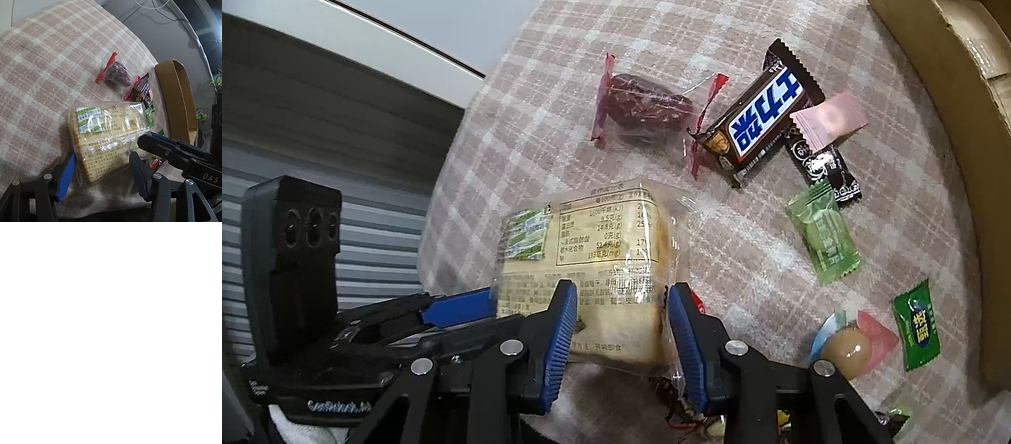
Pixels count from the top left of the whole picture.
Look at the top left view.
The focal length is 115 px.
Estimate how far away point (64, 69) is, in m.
0.14
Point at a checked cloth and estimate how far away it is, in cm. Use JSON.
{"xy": [18, 97], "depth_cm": 10.6}
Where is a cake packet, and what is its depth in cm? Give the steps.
Pixel: (105, 138)
Endpoints: (103, 101), (118, 168)
Apparent size = √((118 - 103)² + (168 - 101)²) = 69 px
Physical size ≈ 8.3 cm
Depth = focal length × physical size / apparent size = 115 × 8.3 / 69 = 13.8 cm
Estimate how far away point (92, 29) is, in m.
0.17
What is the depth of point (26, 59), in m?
0.11
